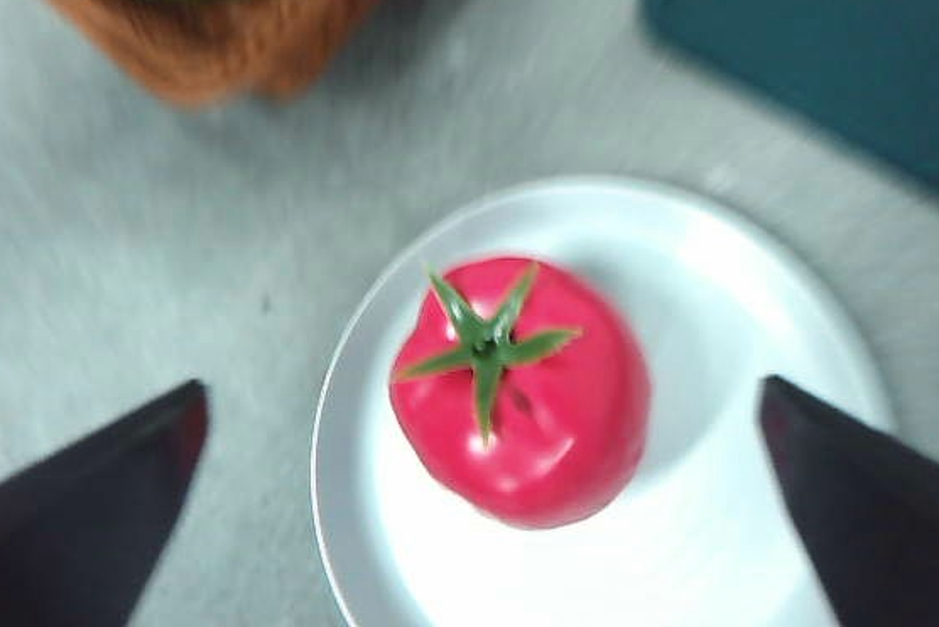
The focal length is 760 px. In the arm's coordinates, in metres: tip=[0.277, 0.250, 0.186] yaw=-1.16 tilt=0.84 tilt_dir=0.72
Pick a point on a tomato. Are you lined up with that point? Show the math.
Tomato: at (521, 377)
Where the gripper would land, going straight down: (597, 465)
Offset right in the picture: about -0.018 m
Offset up in the picture: about 0.023 m
Picture right, in the arm's axes = (cos(yaw), sin(yaw)) = (cos(-1.16), sin(-1.16)) = (0.399, -0.917)
Picture up, in the arm's axes = (-sin(yaw), cos(yaw)) = (0.917, 0.399)
Move = offset right * picture right + offset up * picture up = -0.018 * (0.399, -0.917) + 0.023 * (0.917, 0.399) = (0.014, 0.026) m
Target = tip + move = (0.277, 0.250) + (0.014, 0.026) = (0.291, 0.276) m
Distance to move = sqrt(0.014^2 + 0.026^2) = 0.030 m
Lined up (within 0.02 m)? 0.030 >= 0.02, so no
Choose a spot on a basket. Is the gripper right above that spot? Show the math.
Basket: at (201, 48)
Where the gripper would land, going straight down: (597, 465)
Offset right in the picture: about -0.172 m
Offset up in the picture: about 0.186 m
Picture right, in the arm's axes = (cos(yaw), sin(yaw)) = (cos(-1.16), sin(-1.16)) = (0.399, -0.917)
Picture up, in the arm's axes = (-sin(yaw), cos(yaw)) = (0.917, 0.399)
Move = offset right * picture right + offset up * picture up = -0.172 * (0.399, -0.917) + 0.186 * (0.917, 0.399) = (0.102, 0.232) m
Target = tip + move = (0.277, 0.250) + (0.102, 0.232) = (0.379, 0.482) m
Distance to move = sqrt(0.102^2 + 0.232^2) = 0.253 m
Lined up (within 0.02 m)? 0.253 >= 0.02, so no
